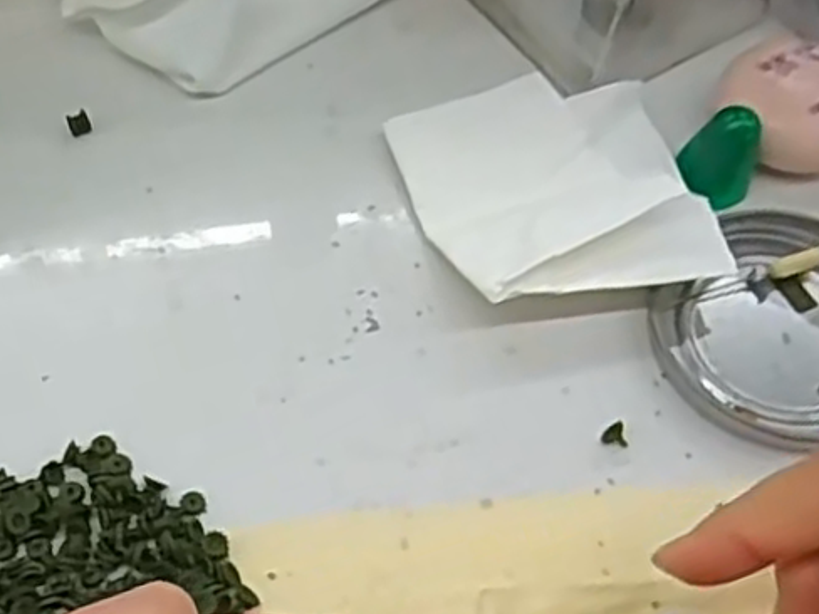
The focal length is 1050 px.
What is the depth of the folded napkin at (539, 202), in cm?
32.9
